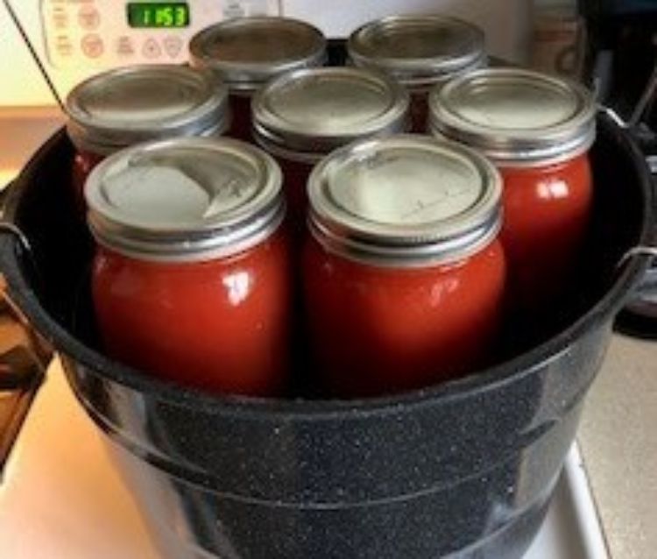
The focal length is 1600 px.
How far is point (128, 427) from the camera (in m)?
0.735
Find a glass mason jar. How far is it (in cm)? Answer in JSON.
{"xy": [401, 265], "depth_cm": 72.8}
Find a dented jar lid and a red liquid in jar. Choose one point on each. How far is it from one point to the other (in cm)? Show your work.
Dented jar lid: pixel (185, 200), depth ≈ 76.2 cm
Red liquid in jar: pixel (400, 320), depth ≈ 74.8 cm
Offset in the image plane ≈ 11.7 cm
Depth offset = 76.2 − 74.8 = 1.4 cm
Distance = √(offset in the image plane² + depth offset²) = √(11.7² + 1.4²) = 11.8 cm
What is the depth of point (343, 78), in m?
0.863
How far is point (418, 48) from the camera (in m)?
0.909
